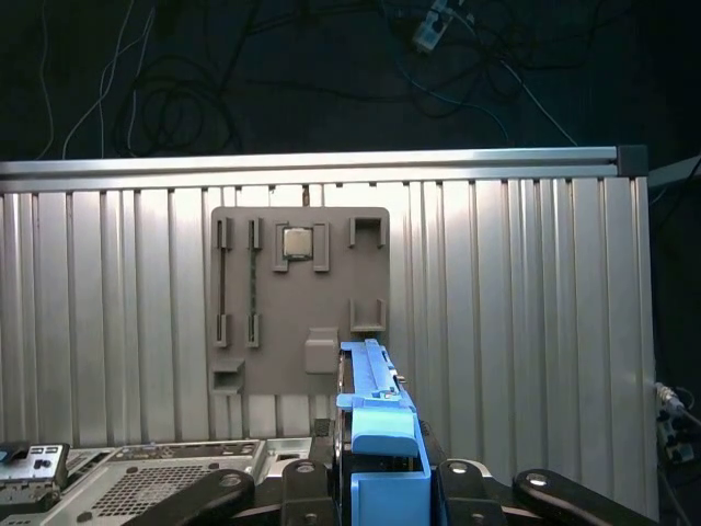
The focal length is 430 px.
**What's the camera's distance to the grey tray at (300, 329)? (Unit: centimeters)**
50.2

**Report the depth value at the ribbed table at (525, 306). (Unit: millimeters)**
520

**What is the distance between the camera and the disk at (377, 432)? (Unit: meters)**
0.108

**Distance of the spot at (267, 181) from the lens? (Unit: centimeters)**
51.4

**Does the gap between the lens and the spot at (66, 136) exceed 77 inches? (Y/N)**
N.

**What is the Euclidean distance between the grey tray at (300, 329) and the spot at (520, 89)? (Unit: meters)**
1.238

